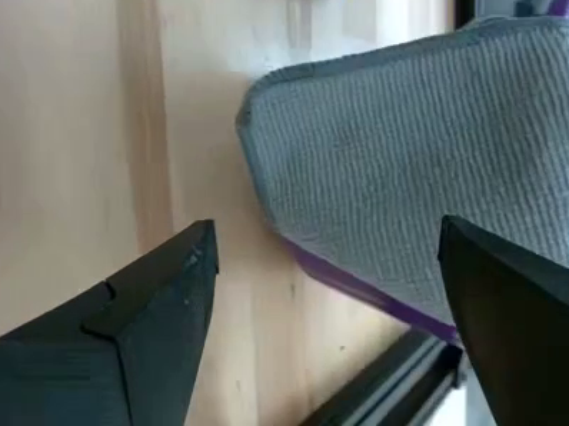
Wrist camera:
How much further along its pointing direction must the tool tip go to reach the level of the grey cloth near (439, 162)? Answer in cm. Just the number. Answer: 2.9
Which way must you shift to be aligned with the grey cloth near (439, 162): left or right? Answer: right
